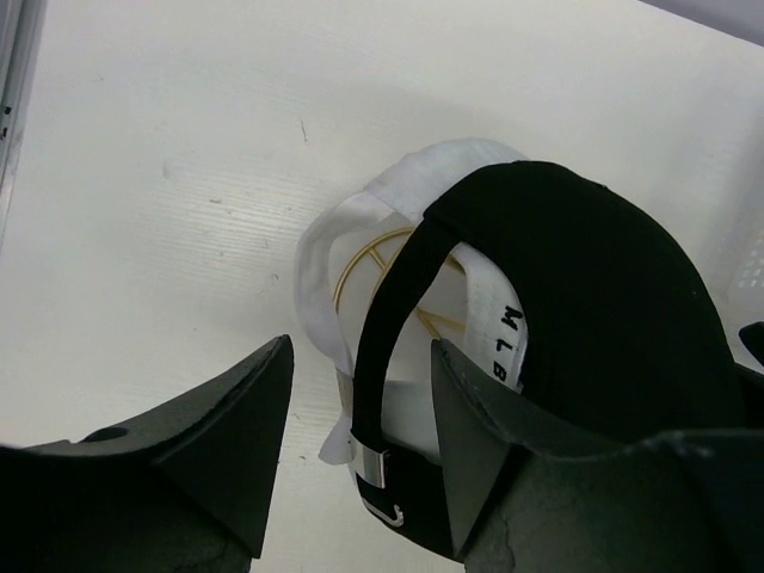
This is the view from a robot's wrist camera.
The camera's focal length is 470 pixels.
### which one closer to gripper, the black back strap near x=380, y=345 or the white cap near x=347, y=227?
black back strap

